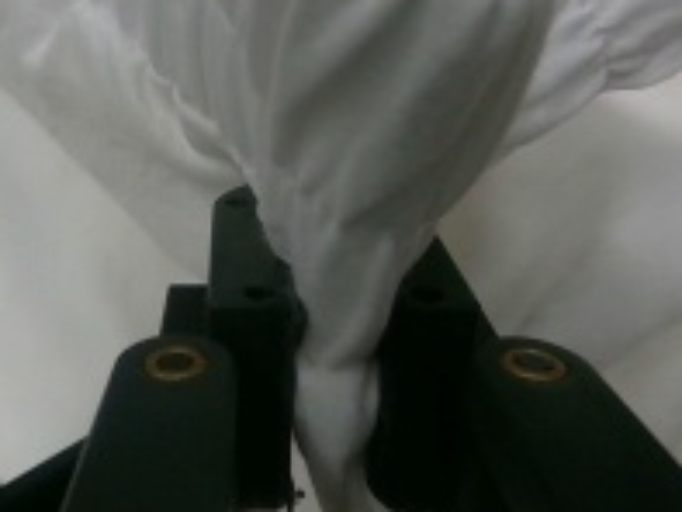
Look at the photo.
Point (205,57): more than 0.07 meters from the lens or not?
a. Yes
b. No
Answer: a. Yes
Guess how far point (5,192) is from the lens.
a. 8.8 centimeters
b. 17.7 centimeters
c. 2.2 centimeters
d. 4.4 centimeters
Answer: b. 17.7 centimeters
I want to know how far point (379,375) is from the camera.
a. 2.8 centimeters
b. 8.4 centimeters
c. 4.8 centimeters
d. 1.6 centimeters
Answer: b. 8.4 centimeters
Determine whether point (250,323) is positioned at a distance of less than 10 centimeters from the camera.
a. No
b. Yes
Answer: b. Yes
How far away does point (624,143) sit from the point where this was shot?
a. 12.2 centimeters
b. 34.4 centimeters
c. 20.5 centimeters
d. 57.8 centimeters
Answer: c. 20.5 centimeters
